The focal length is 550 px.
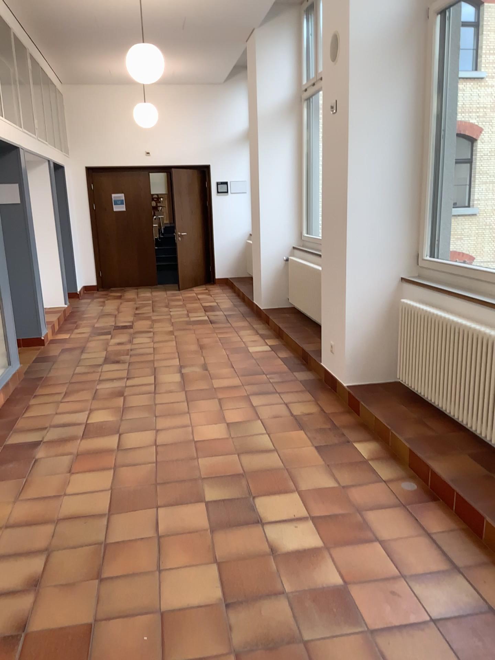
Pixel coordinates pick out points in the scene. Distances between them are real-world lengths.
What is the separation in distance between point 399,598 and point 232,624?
2.20 ft

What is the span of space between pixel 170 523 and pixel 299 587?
763 mm

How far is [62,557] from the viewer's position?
2.47 meters

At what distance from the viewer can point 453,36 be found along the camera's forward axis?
148 inches

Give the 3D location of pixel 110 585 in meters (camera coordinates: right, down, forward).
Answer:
(-0.56, 1.09, 2.28)

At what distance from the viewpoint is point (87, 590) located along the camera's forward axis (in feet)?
7.40

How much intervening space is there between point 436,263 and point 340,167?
0.99 meters

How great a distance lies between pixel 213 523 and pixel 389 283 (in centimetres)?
229

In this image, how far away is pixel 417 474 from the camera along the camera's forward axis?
3.05 meters

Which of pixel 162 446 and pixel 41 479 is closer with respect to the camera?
pixel 41 479

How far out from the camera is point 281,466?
3271mm

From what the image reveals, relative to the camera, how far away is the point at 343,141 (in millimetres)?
3965

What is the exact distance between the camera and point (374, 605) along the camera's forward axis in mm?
2127

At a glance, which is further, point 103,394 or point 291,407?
point 103,394

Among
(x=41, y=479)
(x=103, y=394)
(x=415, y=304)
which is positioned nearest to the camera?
(x=41, y=479)

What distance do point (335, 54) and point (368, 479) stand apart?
291 cm

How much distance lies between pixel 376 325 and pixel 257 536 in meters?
2.08

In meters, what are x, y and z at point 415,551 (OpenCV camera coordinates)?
(0.76, 1.03, 2.46)

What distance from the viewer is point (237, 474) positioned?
3184 mm

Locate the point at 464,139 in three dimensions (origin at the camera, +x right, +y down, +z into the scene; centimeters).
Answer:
(157, -133, 397)

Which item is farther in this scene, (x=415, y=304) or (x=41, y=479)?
(x=415, y=304)

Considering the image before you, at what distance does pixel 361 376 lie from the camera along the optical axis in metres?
4.34

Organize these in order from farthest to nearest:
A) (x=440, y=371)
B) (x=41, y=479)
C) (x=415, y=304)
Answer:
1. (x=415, y=304)
2. (x=440, y=371)
3. (x=41, y=479)
